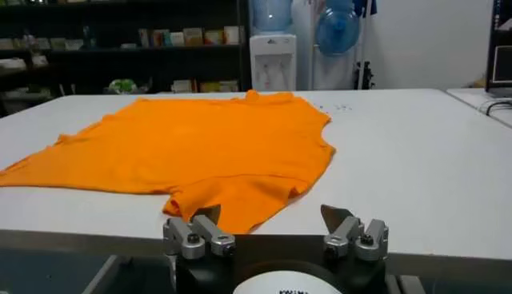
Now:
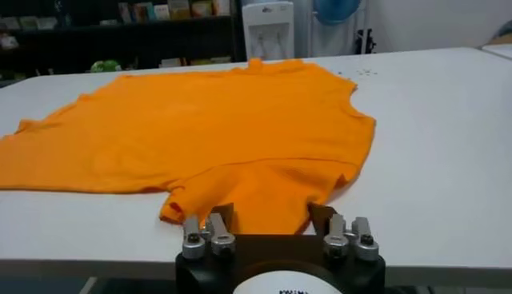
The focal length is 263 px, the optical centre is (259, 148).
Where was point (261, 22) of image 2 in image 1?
[266, 52]
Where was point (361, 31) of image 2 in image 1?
[359, 63]
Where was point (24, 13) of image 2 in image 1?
[55, 36]
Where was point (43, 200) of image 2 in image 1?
[79, 195]
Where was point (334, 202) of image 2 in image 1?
[287, 207]
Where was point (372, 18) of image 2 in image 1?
[370, 52]
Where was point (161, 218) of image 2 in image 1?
[163, 212]
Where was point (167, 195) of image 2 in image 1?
[169, 196]
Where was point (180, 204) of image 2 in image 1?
[178, 202]
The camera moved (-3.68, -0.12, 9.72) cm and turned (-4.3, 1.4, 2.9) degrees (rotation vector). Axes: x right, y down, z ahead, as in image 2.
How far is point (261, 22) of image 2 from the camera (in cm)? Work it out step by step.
Match in image 1: (266, 52)
Lens distortion: small
With the camera's turn undone = (266, 52) rotated by (4.3, -1.4, -2.9) degrees = (254, 29)
Shift in x = 254 − 261 = -7 px, too small to triangulate
Depth by eye ≈ 152.1 cm
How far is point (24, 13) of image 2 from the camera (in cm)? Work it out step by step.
Match in image 1: (55, 36)
Lens distortion: small
With the camera's turn undone = (55, 36) rotated by (4.3, -1.4, -2.9) degrees = (31, 21)
Shift in y = 21 − 13 = 8 px, too small to triangulate
Depth by eye ≈ 192.0 cm
